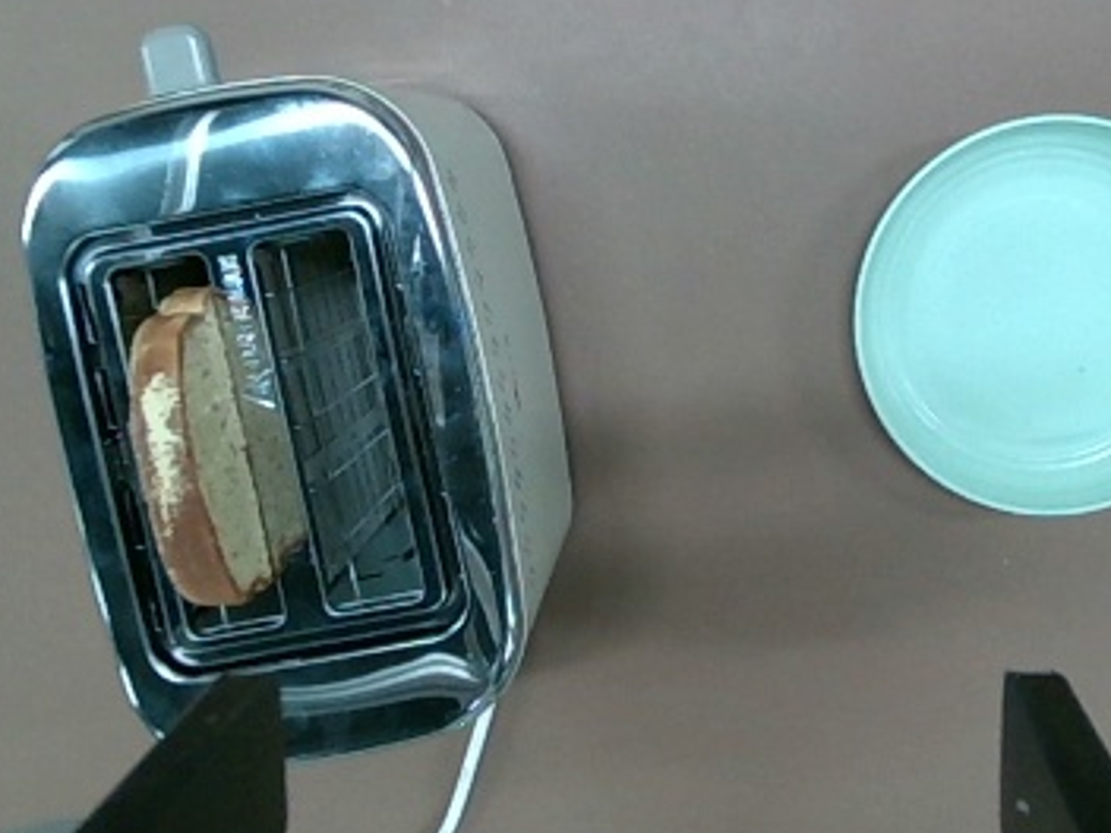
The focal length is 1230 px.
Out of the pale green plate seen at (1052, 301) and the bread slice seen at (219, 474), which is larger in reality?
pale green plate

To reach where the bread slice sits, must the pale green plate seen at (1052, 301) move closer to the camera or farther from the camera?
closer

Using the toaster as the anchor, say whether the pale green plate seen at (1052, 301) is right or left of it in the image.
right

